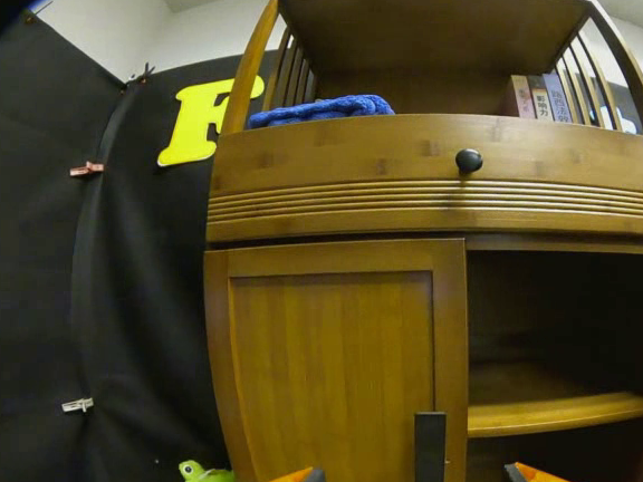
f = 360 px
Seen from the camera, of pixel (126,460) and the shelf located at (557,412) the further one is pixel (126,460).
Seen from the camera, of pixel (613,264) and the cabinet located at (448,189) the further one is pixel (613,264).
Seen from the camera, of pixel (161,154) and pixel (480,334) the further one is pixel (161,154).
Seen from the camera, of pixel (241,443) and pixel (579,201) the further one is pixel (241,443).
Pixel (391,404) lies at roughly 322mm from the camera.
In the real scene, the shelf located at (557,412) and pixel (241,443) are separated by 376mm, point to point.
